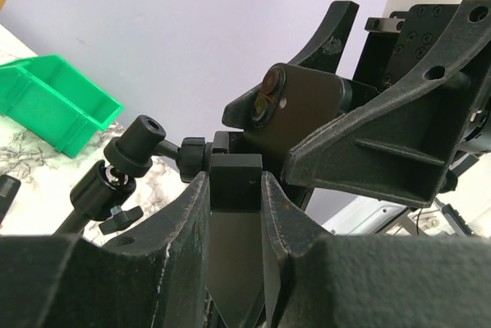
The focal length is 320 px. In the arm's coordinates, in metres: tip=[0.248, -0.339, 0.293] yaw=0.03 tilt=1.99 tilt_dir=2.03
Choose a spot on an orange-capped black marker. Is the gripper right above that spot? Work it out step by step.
Orange-capped black marker: at (2, 192)
Spot straight below the gripper: (236, 179)
Offset right in the image ≈ -0.133 m
Offset up in the image ≈ 0.190 m, after correcting for the viewing angle (in raw pixels, the point is below the landing spot)
Image right, in the arm's axes = (cos(yaw), sin(yaw)) = (cos(0.03), sin(0.03)) = (1.000, 0.030)
Image up, in the arm's axes = (-sin(yaw), cos(yaw)) = (-0.030, 1.000)
Move = offset right · image right + offset up · image up = -0.133 · (1.000, 0.030) + 0.190 · (-0.030, 1.000) = (-0.139, 0.186) m
New position = tip + move = (0.248, -0.339) + (-0.139, 0.186) = (0.109, -0.153) m
Length of the move = √((-0.139)² + 0.186²) = 0.232 m
Lined up (within 0.02 m)? 0.232 ≥ 0.02, so no
